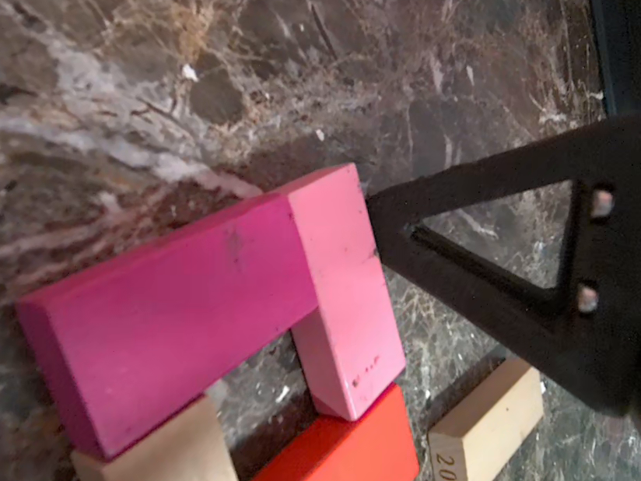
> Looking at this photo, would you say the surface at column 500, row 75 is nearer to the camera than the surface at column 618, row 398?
No.
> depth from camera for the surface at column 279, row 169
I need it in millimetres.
It's about 146mm away.
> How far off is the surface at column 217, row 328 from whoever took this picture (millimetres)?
Roughly 110mm from the viewpoint.
